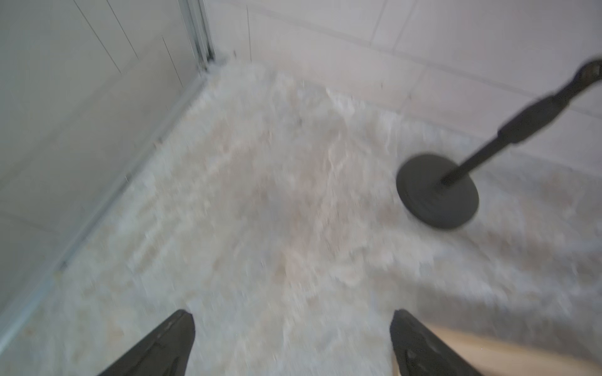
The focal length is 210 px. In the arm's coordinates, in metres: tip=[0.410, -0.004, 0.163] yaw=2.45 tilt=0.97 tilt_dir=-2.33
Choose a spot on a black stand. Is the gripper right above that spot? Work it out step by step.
Black stand: pixel (437, 192)
Spot straight below the gripper: (278, 317)
Gap right in the image ~ 0.211 m
Gap up in the image ~ 0.140 m
Image right, in the arm's axes = (cos(yaw), sin(yaw)) = (cos(2.45), sin(2.45)) = (-0.770, 0.638)
Image up, in the arm's axes = (-sin(yaw), cos(yaw)) = (-0.638, -0.770)
Move = gap right * image right + gap up * image up = 0.211 * (-0.770, 0.638) + 0.140 * (-0.638, -0.770) = (-0.252, 0.027) m
New position = tip + move = (0.410, -0.004) + (-0.252, 0.027) = (0.158, 0.023) m
Distance to move = sqrt((-0.252)**2 + 0.027**2) = 0.253 m
Lined up (within 0.02 m)? 0.253 >= 0.02, so no
